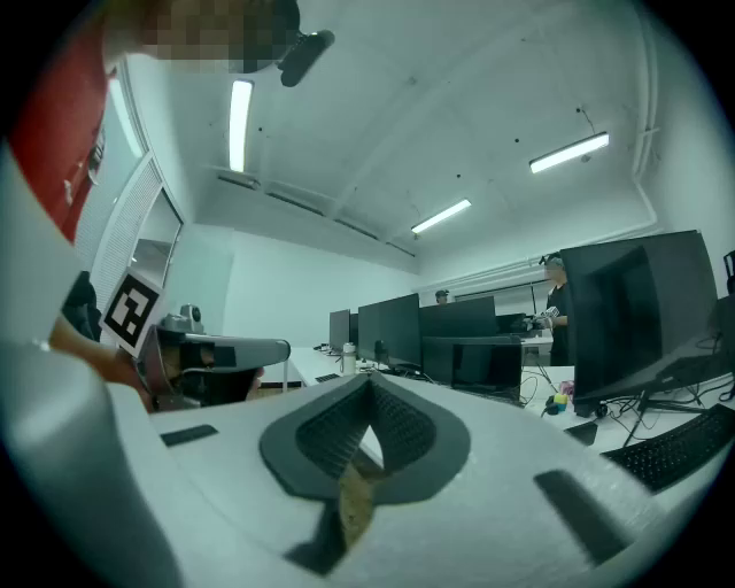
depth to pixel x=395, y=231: 417 cm
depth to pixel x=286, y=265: 310 cm
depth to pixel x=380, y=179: 280 cm
